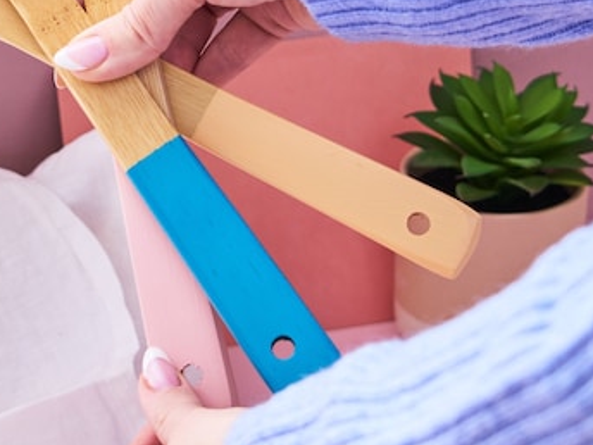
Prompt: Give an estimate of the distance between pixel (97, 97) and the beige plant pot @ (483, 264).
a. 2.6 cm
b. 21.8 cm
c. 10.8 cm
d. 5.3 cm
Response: b. 21.8 cm

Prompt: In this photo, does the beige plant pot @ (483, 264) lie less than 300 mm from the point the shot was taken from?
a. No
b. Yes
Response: a. No

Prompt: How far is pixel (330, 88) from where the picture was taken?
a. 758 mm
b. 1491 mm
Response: a. 758 mm

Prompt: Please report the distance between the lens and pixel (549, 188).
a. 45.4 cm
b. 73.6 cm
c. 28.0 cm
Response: b. 73.6 cm

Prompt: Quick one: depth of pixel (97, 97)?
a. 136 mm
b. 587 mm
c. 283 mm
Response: b. 587 mm

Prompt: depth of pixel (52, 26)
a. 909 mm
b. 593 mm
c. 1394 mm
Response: b. 593 mm

